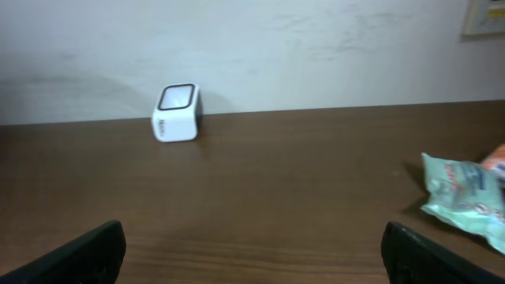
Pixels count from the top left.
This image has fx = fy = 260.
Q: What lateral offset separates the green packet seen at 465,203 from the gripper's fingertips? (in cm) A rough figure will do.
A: Right: 23 centimetres.
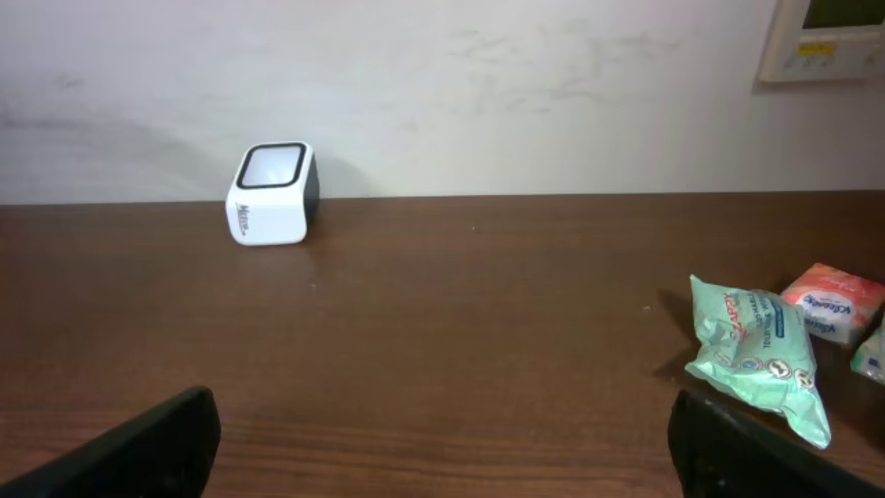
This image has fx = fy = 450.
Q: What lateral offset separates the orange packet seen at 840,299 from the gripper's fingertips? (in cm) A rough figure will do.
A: Right: 31 centimetres.
